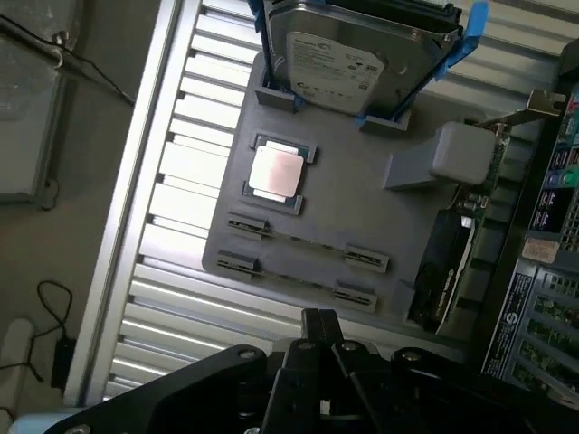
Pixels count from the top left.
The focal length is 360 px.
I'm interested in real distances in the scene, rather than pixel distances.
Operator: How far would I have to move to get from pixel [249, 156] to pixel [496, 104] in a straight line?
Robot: approximately 23 centimeters
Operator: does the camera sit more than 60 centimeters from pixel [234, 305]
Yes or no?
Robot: no
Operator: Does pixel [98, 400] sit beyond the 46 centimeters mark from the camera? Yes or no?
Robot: no
